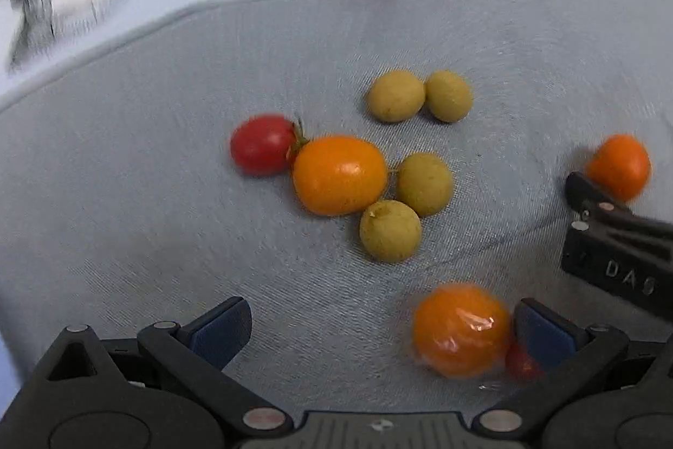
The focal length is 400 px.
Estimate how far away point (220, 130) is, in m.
0.180
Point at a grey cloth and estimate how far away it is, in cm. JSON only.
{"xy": [125, 178], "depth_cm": 16.7}
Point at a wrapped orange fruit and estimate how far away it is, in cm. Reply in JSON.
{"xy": [461, 329], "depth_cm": 12.8}
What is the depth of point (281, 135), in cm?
16.0
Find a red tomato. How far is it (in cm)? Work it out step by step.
Pixel: (263, 143)
Opposite edges: (257, 115), (274, 175)
Size in pixels = √((274 − 257)² + (175 − 115)²) = 62 px
Actual size ≈ 2.6 cm
Distance = focal length × actual size ÷ size in pixels = 400 × 2.6 ÷ 62 = 16.8 cm
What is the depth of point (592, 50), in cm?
22.0
